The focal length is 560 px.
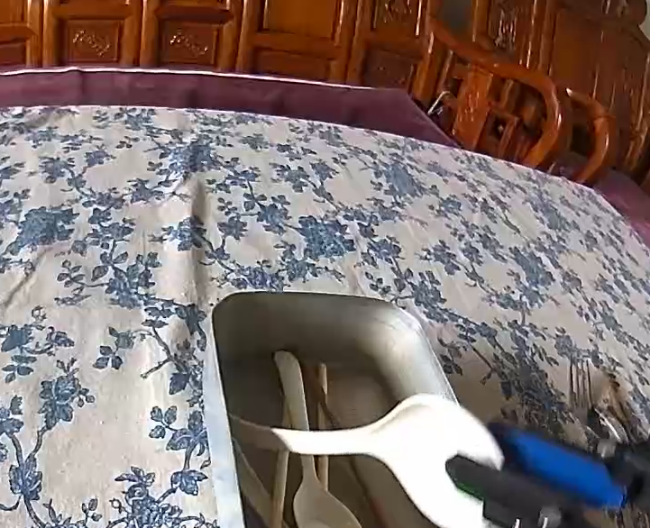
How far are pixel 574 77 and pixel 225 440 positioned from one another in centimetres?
164.6

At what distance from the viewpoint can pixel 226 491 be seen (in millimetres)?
206

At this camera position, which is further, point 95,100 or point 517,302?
point 95,100

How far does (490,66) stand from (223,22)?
23.32 inches

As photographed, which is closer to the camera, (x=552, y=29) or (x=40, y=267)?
(x=40, y=267)

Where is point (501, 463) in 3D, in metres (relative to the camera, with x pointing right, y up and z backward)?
(0.063, -0.064, -0.175)

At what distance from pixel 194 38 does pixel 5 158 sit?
837 mm

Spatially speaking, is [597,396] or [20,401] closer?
[20,401]

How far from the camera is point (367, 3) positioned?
1277 millimetres

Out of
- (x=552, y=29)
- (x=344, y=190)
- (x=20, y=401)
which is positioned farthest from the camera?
(x=552, y=29)

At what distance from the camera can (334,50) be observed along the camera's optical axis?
1305mm

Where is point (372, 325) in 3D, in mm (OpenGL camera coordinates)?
(28, -36, -330)

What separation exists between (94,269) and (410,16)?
1218 mm

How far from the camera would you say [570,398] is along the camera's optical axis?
15.74 inches

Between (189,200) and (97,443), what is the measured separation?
0.263 meters

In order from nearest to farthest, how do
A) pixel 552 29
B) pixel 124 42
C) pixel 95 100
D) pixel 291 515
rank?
1. pixel 291 515
2. pixel 95 100
3. pixel 124 42
4. pixel 552 29

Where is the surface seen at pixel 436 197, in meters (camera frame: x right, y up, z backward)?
(0.127, 0.079, -0.622)

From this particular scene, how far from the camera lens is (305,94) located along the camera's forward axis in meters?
1.183

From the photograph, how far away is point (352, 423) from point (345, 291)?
0.427ft

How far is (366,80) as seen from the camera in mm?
1360

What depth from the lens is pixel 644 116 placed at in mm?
1579

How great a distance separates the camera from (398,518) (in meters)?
0.269

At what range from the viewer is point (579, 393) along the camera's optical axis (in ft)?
1.345
